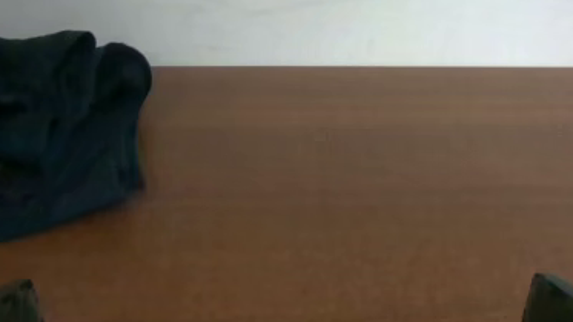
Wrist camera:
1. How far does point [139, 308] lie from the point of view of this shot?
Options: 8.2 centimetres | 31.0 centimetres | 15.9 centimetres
31.0 centimetres
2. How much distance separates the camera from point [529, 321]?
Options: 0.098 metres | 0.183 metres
0.098 metres
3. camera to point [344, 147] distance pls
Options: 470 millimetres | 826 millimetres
470 millimetres
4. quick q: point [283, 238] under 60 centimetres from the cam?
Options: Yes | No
Yes
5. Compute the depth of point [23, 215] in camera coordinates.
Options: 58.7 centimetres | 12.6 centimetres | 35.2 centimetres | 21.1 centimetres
35.2 centimetres
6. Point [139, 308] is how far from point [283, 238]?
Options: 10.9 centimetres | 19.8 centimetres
10.9 centimetres
